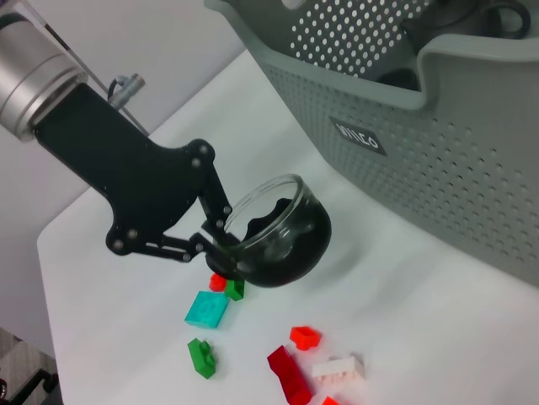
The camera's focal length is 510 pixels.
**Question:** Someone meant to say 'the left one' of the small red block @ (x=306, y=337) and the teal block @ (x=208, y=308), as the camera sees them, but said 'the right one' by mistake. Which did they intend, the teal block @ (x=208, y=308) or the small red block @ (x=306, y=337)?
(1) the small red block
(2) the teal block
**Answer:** (2) the teal block

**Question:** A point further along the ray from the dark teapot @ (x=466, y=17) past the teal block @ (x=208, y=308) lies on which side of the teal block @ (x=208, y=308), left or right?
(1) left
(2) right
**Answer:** (1) left

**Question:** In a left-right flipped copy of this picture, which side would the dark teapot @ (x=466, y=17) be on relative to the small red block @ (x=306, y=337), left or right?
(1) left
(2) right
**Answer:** (1) left

